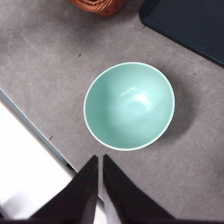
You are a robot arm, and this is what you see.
Measured across, the bowl at 129,106 comes to 114 mm.
